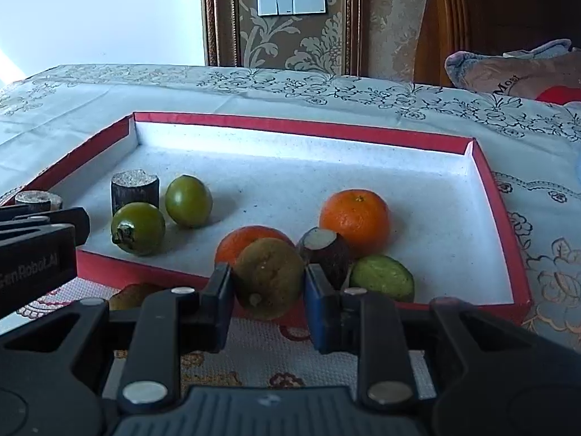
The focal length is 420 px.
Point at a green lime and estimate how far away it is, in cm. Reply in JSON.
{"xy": [383, 276], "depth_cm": 19.0}
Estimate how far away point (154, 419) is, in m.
0.050
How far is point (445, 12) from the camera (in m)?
1.014
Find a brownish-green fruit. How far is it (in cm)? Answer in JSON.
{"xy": [269, 273], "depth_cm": 13.2}
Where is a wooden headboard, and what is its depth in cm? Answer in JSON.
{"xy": [505, 0], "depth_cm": 108.8}
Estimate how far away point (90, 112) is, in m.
0.498
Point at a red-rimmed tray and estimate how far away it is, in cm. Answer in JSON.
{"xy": [499, 208], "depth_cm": 23.0}
